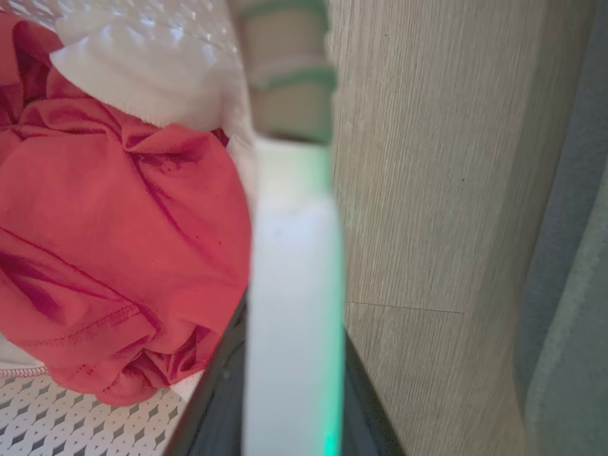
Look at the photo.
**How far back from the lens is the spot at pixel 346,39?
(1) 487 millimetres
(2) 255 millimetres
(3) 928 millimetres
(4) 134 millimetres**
2

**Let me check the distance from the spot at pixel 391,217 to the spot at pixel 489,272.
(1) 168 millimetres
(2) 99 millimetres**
2

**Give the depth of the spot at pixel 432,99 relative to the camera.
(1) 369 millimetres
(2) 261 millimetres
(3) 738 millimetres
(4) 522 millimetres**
2

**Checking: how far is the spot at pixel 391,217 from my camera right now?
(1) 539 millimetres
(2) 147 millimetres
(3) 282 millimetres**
3

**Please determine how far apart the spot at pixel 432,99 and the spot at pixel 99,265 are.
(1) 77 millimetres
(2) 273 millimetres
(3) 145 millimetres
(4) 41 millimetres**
2

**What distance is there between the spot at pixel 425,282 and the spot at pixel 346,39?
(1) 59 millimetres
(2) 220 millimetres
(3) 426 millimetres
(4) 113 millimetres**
2

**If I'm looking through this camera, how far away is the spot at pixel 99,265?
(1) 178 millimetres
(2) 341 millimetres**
1

